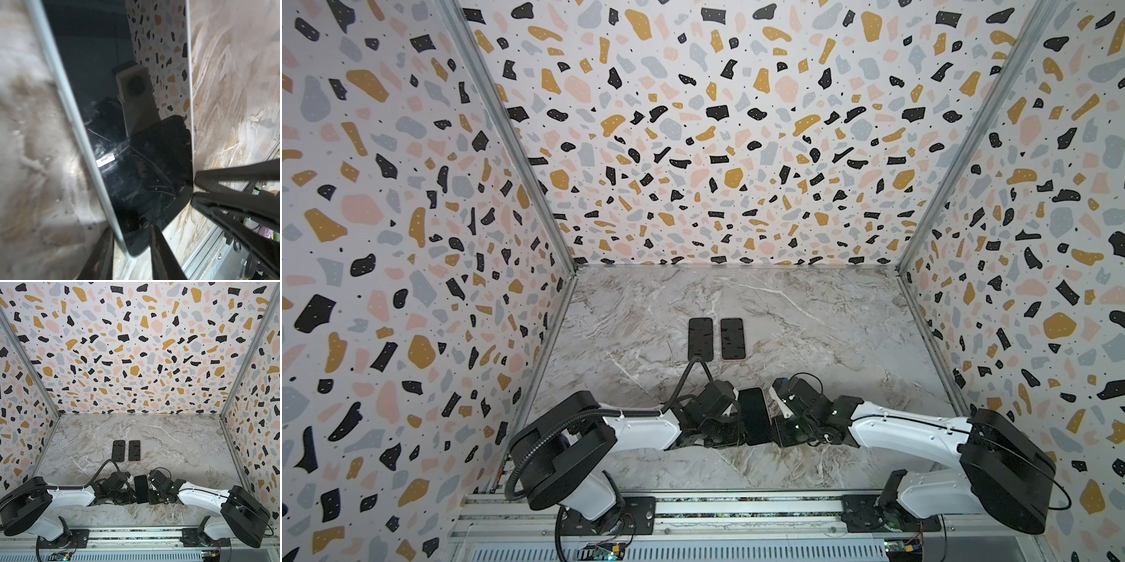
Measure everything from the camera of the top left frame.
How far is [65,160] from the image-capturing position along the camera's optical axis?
68 millimetres

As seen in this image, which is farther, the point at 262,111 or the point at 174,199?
the point at 262,111

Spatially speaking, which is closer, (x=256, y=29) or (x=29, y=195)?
(x=29, y=195)

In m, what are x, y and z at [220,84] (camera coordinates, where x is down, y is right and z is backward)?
(-0.049, 0.077, -0.159)

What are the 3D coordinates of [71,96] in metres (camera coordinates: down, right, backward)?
(-0.016, -0.028, -0.062)

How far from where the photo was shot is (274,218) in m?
0.089

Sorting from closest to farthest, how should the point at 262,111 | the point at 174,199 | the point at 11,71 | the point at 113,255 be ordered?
the point at 11,71, the point at 113,255, the point at 174,199, the point at 262,111

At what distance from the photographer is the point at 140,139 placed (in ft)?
0.293

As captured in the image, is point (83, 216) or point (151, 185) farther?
point (151, 185)

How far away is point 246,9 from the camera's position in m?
0.163

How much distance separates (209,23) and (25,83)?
0.435 feet

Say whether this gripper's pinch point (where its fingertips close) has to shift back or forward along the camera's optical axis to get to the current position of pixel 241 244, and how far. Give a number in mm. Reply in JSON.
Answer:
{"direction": "forward", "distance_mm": 20}

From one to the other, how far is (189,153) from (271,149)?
44.2 centimetres

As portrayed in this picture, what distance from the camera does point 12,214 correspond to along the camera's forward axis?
5.7 centimetres

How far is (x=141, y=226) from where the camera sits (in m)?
0.103

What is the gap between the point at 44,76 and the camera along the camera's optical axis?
0.188ft

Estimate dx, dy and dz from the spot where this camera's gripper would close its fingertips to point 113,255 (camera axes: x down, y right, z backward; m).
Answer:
(0.016, -0.011, -0.008)

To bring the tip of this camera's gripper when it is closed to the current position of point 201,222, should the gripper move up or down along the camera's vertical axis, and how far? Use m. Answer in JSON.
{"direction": "down", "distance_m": 0.041}

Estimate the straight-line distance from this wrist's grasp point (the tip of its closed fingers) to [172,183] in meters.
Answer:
0.047

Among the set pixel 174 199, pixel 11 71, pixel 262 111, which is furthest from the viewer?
pixel 262 111

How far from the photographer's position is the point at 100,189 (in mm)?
80

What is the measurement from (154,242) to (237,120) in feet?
0.626

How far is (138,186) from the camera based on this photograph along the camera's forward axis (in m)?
0.095

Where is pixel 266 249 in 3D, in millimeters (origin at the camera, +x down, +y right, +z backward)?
(69, 85, -108)

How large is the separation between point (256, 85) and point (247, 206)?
202mm

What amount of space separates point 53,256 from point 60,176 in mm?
38
